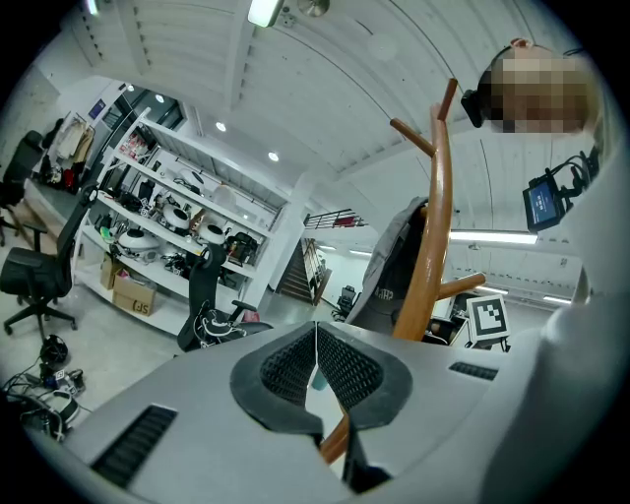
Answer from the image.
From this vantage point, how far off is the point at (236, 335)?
about 2.6 ft

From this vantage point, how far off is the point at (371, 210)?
about 9.2 ft

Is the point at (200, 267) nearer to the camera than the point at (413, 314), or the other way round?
the point at (413, 314)

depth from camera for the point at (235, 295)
about 5.6 ft

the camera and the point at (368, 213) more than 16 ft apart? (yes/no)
no

